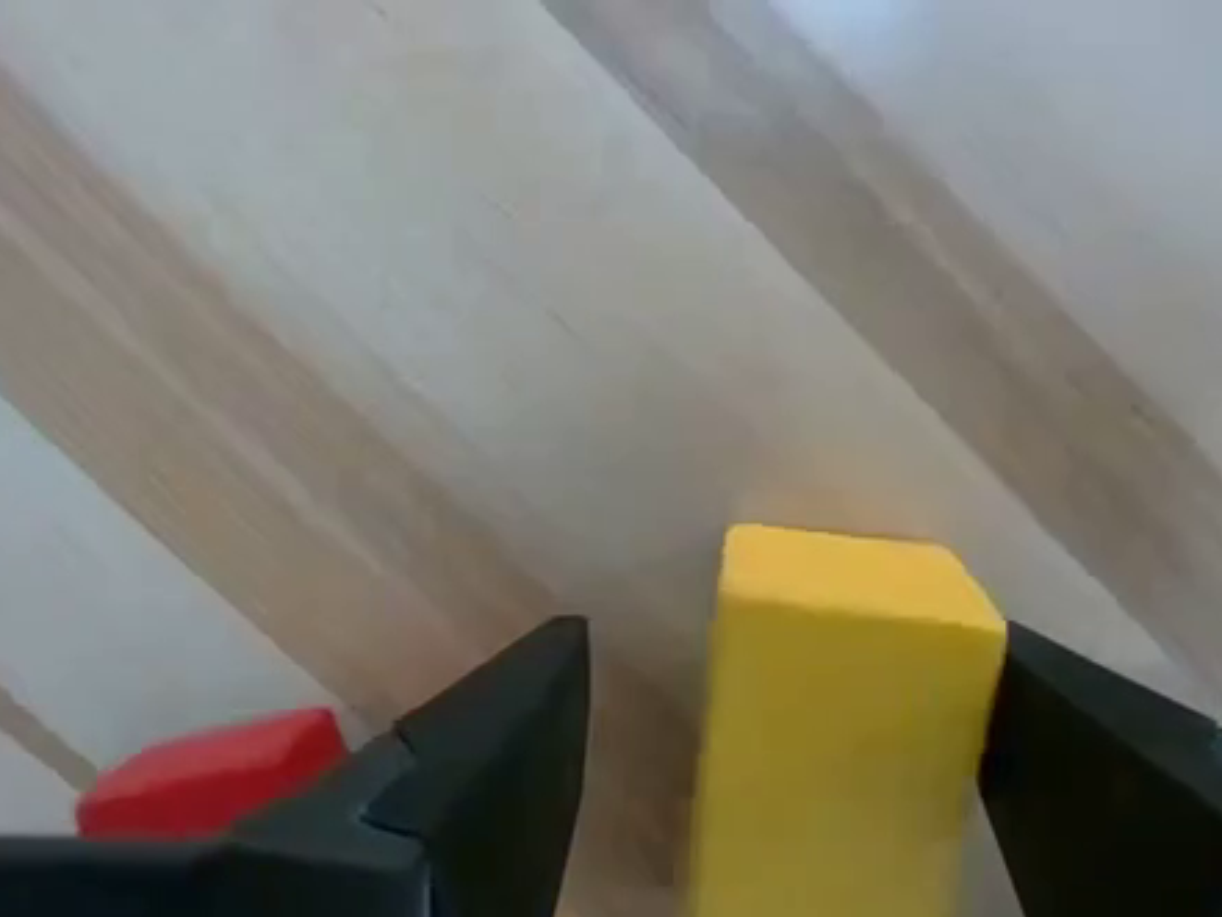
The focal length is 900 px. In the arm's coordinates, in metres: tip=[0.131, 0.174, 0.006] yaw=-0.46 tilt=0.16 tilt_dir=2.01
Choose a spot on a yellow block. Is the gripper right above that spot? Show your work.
Yellow block: at (854, 721)
Spot straight below the gripper: (774, 657)
Offset right in the image ≈ 0.008 m
Offset up in the image ≈ 0.002 m
Image right, in the arm's axes = (cos(yaw), sin(yaw)) = (cos(-0.46), sin(-0.46)) = (0.896, -0.444)
Image up, in the arm's axes = (-sin(yaw), cos(yaw)) = (0.444, 0.896)
Move = offset right × image right + offset up × image up = 0.008 × (0.896, -0.444) + 0.002 × (0.444, 0.896) = (0.008, -0.002) m
New position = tip + move = (0.131, 0.174) + (0.008, -0.002) = (0.139, 0.172) m
Length of the move = √(0.008² + (-0.002)²) = 0.008 m
Lined up (within 0.02 m)? 0.008 < 0.02, so yes
